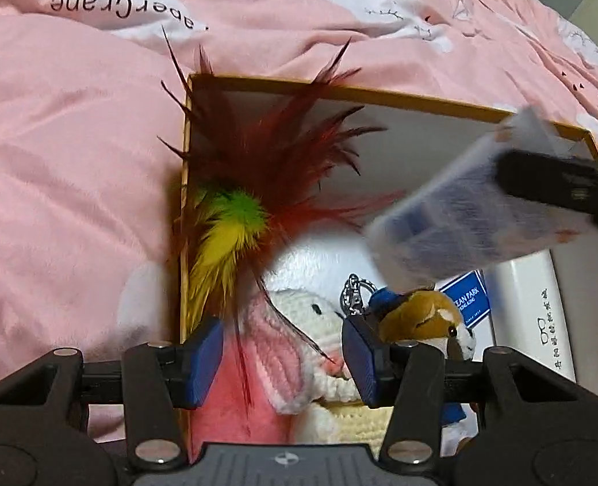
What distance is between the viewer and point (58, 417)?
6.4cm

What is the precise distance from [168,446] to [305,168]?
0.664ft

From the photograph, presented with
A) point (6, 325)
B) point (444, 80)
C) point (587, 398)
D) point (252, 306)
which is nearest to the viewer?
point (587, 398)

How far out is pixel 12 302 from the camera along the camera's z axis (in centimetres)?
15.1

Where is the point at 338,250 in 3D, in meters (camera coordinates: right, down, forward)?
(0.030, 0.006, 0.320)

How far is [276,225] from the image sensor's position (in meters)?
0.241

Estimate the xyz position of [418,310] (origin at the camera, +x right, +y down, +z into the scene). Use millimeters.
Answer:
(73, 41, 252)

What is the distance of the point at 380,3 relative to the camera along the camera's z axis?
21.57 inches

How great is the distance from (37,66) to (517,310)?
1.357 feet

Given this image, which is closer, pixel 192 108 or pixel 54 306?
pixel 54 306

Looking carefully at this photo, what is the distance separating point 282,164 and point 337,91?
5.2 cm

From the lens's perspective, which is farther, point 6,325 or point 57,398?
point 6,325

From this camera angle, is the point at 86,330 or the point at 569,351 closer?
the point at 86,330

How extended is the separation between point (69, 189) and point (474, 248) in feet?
0.678

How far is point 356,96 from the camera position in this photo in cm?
23.7

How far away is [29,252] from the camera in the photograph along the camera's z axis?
170mm

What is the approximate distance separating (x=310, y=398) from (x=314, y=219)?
15.2 cm

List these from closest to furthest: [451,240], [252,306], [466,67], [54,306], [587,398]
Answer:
[587,398]
[54,306]
[451,240]
[252,306]
[466,67]

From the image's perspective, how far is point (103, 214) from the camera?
0.207 metres

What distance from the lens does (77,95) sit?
0.254m

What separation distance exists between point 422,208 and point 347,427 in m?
0.115

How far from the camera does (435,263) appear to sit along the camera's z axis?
212mm

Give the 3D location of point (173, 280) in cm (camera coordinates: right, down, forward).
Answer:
(-6.7, 2.1, 22.5)
